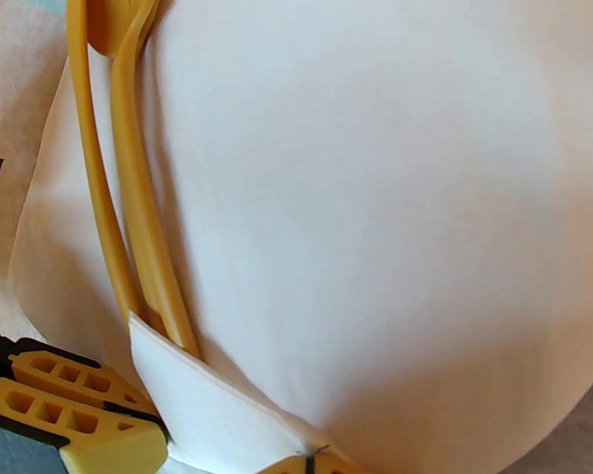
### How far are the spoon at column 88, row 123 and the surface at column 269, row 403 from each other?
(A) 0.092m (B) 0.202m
(A)

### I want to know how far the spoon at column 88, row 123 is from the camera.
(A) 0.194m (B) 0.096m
(B)

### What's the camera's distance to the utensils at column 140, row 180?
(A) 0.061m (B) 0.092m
(B)

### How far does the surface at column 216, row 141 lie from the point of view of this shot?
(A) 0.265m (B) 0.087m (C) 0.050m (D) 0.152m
(B)

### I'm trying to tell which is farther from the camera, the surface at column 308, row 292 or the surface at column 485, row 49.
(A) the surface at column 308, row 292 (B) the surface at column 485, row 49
(A)

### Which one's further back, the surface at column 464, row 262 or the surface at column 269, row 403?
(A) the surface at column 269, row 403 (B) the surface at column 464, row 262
(A)

